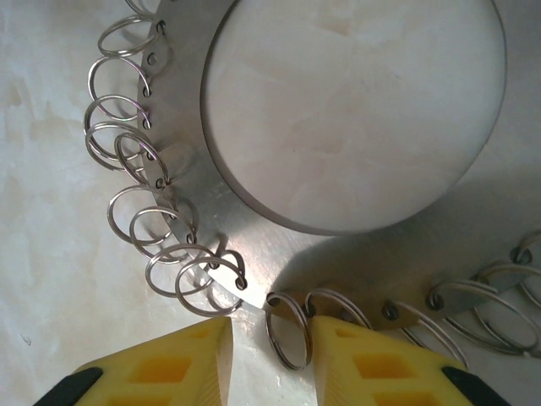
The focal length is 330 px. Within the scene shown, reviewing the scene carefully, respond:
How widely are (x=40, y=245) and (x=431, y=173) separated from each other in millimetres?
156

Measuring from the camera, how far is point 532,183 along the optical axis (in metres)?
0.081

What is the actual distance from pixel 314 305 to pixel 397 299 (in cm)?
2.4

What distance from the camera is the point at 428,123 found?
8.9 cm

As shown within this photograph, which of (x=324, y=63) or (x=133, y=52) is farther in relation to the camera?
(x=133, y=52)

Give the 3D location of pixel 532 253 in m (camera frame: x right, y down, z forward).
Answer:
(0.064, 0.011, 0.080)

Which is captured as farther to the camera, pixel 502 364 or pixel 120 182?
pixel 120 182

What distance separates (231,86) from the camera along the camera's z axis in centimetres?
11.0

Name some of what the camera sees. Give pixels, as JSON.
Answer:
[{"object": "unheld keyring", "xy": [237, 272]}]

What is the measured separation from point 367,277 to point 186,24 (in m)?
0.103

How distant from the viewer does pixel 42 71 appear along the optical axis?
0.467 ft

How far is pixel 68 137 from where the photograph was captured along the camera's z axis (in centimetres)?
13.7

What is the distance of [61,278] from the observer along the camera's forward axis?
140 mm

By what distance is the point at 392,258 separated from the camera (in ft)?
0.300

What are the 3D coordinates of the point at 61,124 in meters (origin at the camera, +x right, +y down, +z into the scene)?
(-0.088, -0.034, 0.139)

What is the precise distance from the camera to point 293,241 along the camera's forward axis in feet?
0.335

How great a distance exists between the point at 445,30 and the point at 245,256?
0.086 metres

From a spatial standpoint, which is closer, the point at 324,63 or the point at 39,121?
the point at 324,63
